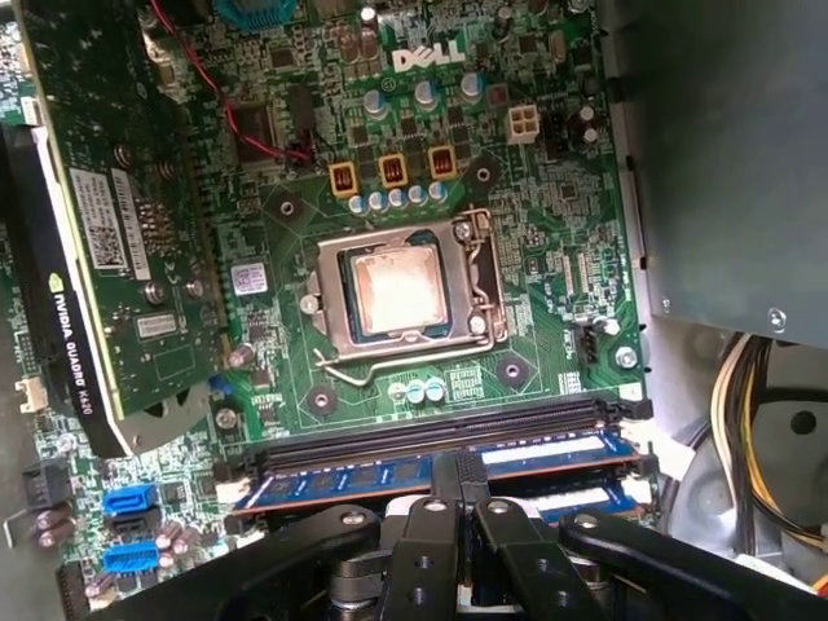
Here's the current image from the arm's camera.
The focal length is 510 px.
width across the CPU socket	5 cm.
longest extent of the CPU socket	7 cm.
